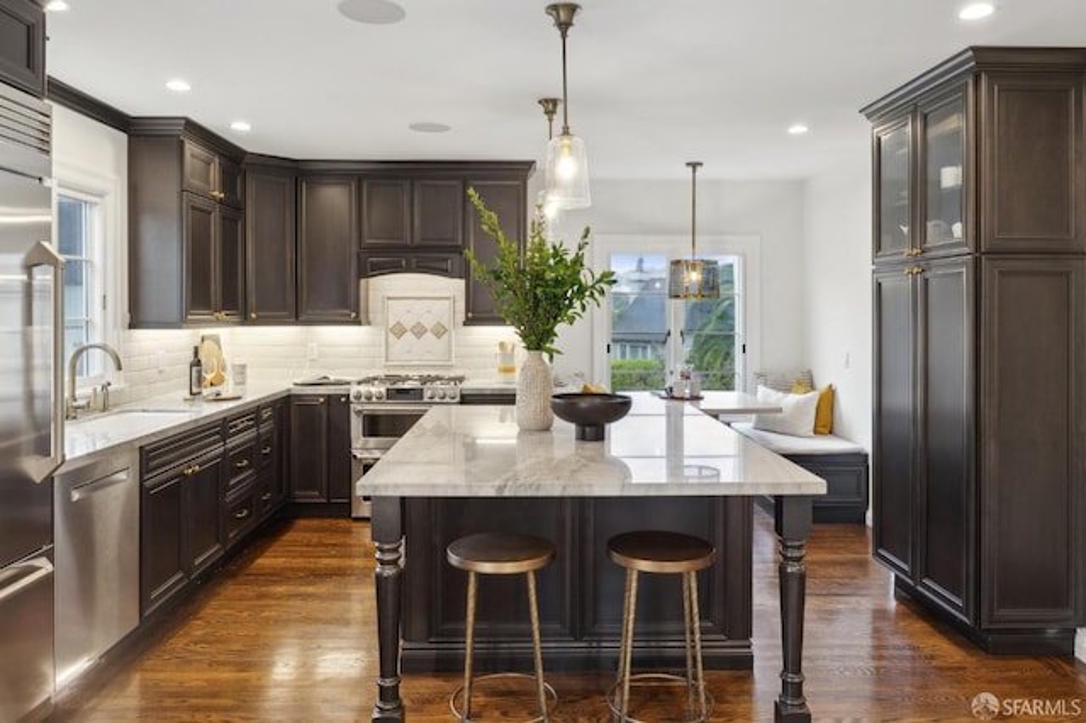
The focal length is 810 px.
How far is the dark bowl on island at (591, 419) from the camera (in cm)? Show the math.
Endpoints: (551, 406), (631, 408)
Real size ≈ 31.1 cm
Size in the image = sqrt((631 - 551)^2 + (408 - 406)^2) = 80 px
Distance from the camera = focal length * real size / size in the image = 810 * 31.1 / 80 = 314.9 cm
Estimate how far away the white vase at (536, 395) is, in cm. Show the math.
Endpoints: (535, 350), (534, 431)
Real size ≈ 35.0 cm
Size in the image = sqrt((535 - 534)^2 + (431 - 350)^2) = 81 px
Distance from the camera = focal length * real size / size in the image = 810 * 35.0 / 81 = 350.0 cm
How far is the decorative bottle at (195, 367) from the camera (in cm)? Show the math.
Endpoints: (195, 345), (195, 396)
Real size ≈ 33.4 cm
Size in the image = 396 - 345 = 51 px
Distance from the camera = focal length * real size / size in the image = 810 * 33.4 / 51 = 530.5 cm
